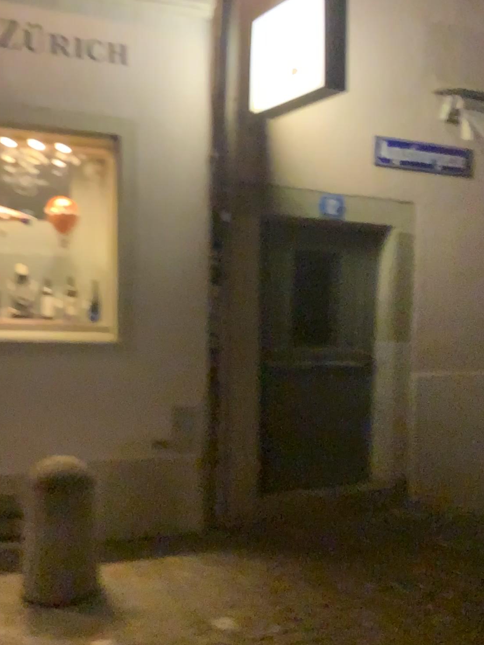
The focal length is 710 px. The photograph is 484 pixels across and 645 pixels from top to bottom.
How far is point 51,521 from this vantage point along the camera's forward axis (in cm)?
347

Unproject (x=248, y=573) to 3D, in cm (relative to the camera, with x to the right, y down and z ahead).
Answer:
(4, 136, 382)

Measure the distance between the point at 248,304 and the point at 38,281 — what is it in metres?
1.41

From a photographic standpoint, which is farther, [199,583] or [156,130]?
[156,130]

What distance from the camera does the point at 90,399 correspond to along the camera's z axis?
432 cm

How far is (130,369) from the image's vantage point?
440 cm

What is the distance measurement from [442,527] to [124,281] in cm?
260

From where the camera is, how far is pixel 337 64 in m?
4.15

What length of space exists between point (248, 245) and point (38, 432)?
1.82 m

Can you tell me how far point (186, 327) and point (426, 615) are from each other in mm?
2197

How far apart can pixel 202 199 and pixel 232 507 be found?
2064mm

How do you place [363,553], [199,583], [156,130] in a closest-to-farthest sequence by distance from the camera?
[199,583] → [363,553] → [156,130]

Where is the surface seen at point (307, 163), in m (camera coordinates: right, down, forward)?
(0.45, -1.10, 4.92)

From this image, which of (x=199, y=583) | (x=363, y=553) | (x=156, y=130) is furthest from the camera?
(x=156, y=130)

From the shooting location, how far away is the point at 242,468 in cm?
482

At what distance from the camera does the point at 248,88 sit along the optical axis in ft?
14.4

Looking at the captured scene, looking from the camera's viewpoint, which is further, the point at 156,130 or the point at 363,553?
the point at 156,130

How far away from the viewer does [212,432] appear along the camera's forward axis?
4664mm

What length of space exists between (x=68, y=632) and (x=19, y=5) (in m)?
3.42

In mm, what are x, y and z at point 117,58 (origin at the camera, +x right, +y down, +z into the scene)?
(-762, -1614, 4359)

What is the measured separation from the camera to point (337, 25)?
13.5 feet

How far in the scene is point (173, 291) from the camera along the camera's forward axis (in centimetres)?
451
